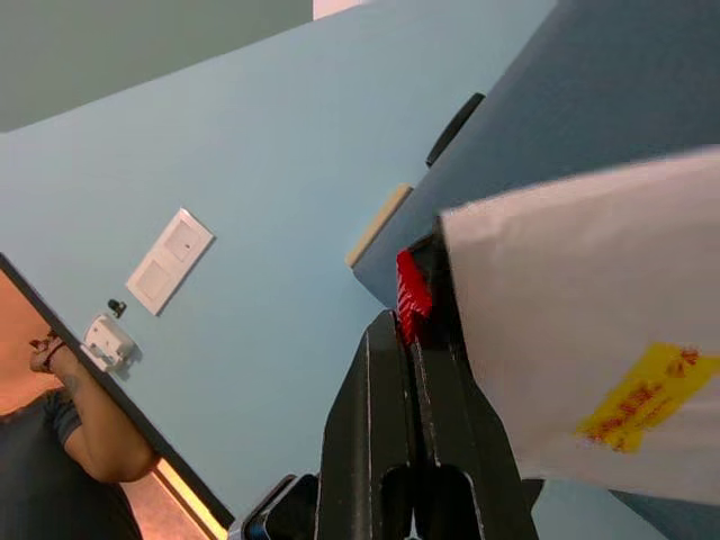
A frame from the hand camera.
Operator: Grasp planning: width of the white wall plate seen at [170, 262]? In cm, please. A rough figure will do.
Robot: 8 cm.
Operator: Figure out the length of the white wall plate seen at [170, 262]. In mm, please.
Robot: 173 mm.
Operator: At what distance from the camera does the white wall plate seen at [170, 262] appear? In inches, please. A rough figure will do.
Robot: 31 in.
